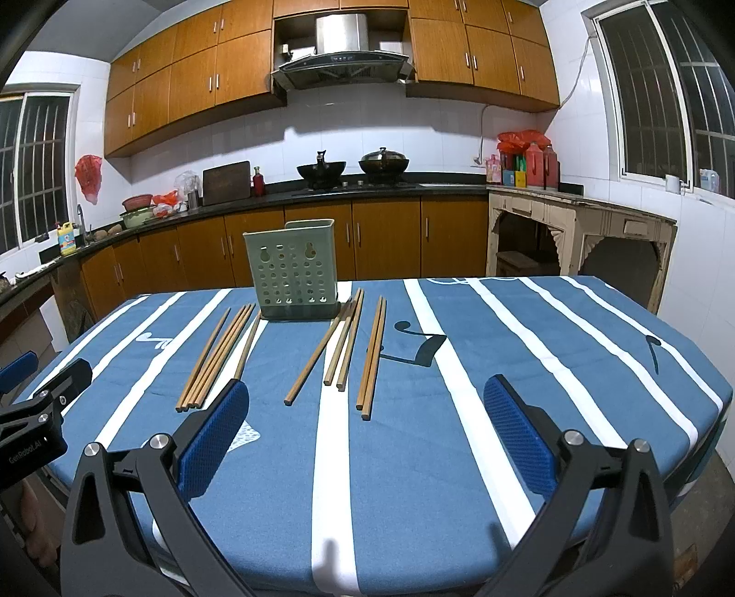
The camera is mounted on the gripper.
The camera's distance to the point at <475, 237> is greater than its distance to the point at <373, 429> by 1.34 m.
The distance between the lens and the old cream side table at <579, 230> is 0.75 m.
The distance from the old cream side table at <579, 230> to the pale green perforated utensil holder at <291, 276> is 0.92 m.
